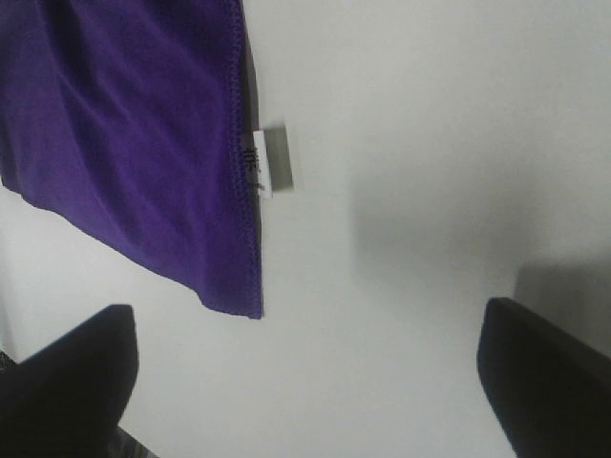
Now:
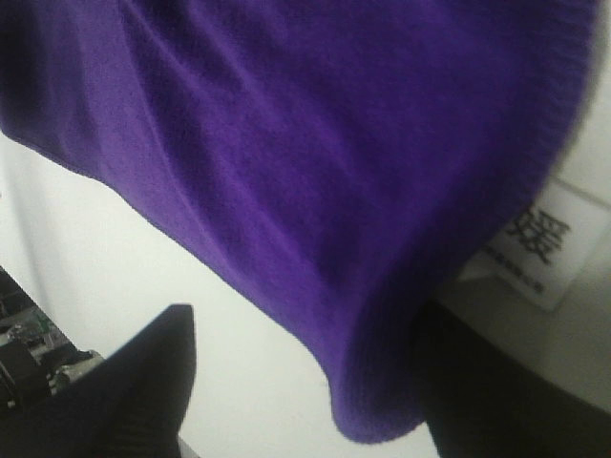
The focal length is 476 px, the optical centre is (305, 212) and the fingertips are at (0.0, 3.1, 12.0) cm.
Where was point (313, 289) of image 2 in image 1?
[172, 238]
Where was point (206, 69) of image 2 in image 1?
[106, 111]
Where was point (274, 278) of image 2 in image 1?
[152, 240]
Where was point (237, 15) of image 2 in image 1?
[120, 78]
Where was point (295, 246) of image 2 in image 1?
[159, 212]
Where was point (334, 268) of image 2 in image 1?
[179, 219]
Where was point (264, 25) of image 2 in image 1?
[133, 81]
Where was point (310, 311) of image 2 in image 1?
[173, 254]
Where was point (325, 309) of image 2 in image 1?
[180, 249]
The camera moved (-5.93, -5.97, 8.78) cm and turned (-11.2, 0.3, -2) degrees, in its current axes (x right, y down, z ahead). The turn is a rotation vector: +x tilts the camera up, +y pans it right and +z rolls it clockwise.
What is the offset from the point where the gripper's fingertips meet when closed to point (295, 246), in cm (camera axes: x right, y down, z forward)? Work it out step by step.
Match in image 1: (159, 212)
Lens distortion: small
Corrected for the turn = (159, 212) rotated by (11.2, -0.3, 2) degrees = (155, 112)
Parallax in x = 155 - 295 = -140 px
Pixels from centre = 155 - 305 = -150 px
Depth = (focal length × move right - pixels from centre × move ahead) / parallax = (476 × (-5.93) - (-150) × 8.78) / (-140) = (-2822.68 - (-1317)) / (-140) = -1505.68 / (-140) = 10.8 cm
Right of the camera = (x - centre x) × depth / focal length = (295 - 305) × 10.8 / 476 = -0.2 cm
Down from the camera = (y - centre y) × depth / focal length = (246 - 212) × 10.8 / 476 = 0.8 cm
From the fingertips = (right, down, depth) - fingertips = (-0.2, 0.8, 10.8) - (0.0, 3.1, 12.0) = (-0.2, -2.3, -1.2) cm
If I closed now, would that point be between the fingertips? no
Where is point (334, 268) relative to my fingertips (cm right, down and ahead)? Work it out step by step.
Match in image 1: (179, 219)
Lens distortion: small
Corrected for the turn = (179, 219) rotated by (11.2, -0.3, 2) degrees = (176, 120)
Parallax in x = 176 - 334 = -158 px
Pixels from centre = 176 - 305 = -129 px
Depth = (focal length × move right - pixels from centre × move ahead) / parallax = (476 × (-5.93) - (-129) × 8.78) / (-158) = (-2822.68 - (-1132.62)) / (-158) = -1690.06 / (-158) = 10.7 cm
Right of the camera = (x - centre x) × depth / focal length = (334 - 305) × 10.7 / 476 = 0.7 cm
Down from the camera = (y - centre y) × depth / focal length = (268 - 212) × 10.7 / 476 = 1.3 cm
From the fingertips = (right, down, depth) - fingertips = (0.7, 1.3, 10.7) - (0.0, 3.1, 12.0) = (0.7, -1.8, -1.3) cm
If I closed now, would that point be between the fingertips? no
